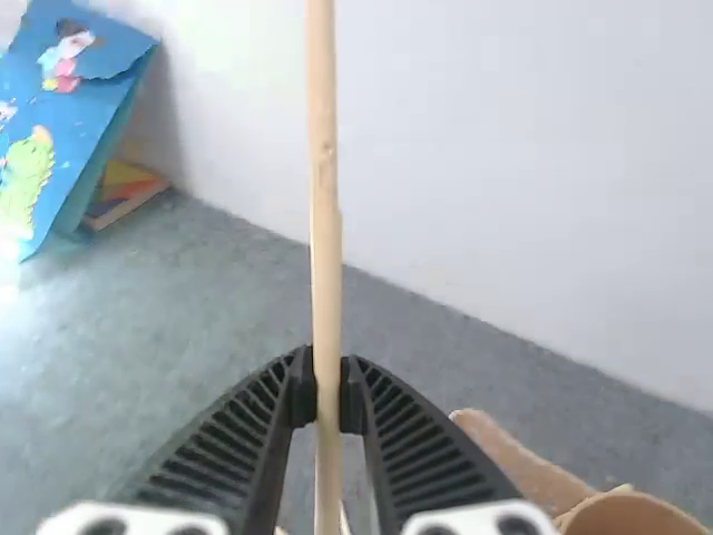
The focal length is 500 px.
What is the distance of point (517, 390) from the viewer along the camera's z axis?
0.456 metres

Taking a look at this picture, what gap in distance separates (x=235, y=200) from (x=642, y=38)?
1.482 feet

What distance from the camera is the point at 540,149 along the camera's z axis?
0.411m

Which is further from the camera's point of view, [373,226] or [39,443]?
[373,226]

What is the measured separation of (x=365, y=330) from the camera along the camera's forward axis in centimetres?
49.2

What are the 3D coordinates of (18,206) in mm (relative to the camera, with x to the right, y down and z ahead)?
(-362, -64, 523)

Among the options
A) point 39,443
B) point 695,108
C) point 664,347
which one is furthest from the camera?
point 664,347

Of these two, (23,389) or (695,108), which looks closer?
(695,108)

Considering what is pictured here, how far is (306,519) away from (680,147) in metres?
0.380

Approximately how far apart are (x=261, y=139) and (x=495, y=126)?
0.862 feet

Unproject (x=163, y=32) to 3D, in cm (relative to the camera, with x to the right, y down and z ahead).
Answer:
(-21.5, -24.8, 53.3)

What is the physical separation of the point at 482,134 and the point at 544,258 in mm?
131

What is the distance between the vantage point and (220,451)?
9.0cm

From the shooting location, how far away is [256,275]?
1.747ft

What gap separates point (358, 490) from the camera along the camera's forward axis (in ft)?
1.238

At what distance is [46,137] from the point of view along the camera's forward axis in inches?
20.58

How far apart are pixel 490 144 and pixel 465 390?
0.714 ft

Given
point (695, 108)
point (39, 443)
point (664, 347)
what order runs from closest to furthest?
point (695, 108) < point (39, 443) < point (664, 347)

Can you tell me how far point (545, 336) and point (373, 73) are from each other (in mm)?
301

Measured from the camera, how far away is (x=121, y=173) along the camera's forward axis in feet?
2.063

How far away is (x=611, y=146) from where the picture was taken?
0.384m

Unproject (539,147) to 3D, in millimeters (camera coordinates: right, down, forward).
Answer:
(141, -98, 411)

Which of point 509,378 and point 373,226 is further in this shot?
point 373,226
